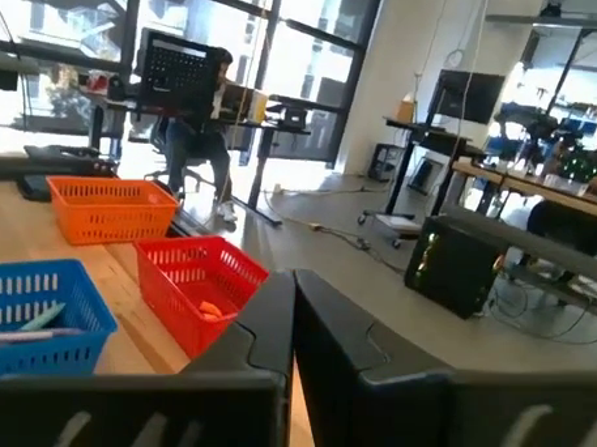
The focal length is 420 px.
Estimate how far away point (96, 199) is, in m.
0.619
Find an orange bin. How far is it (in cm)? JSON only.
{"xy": [112, 211], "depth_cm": 52.9}
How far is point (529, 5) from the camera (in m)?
4.386
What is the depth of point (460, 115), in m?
3.356
